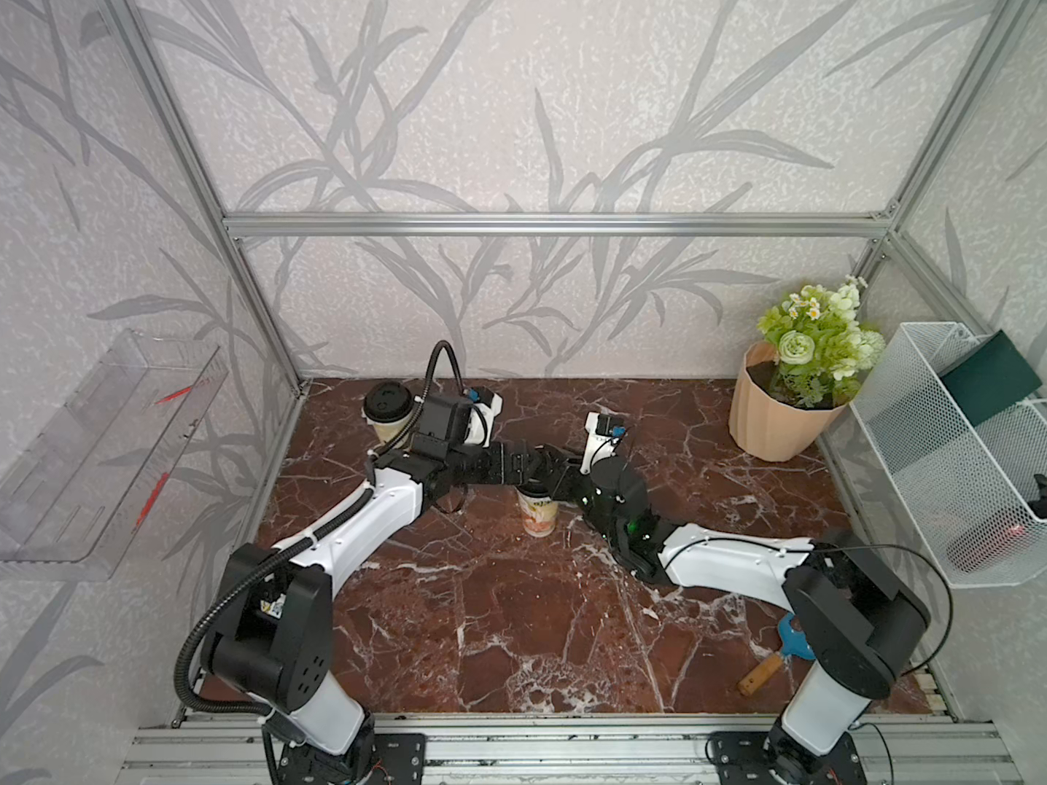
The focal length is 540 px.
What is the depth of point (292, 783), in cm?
73.3
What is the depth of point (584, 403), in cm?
118.8
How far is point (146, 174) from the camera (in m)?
0.798
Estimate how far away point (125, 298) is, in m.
0.765
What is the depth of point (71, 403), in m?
0.667
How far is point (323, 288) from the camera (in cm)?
108.5
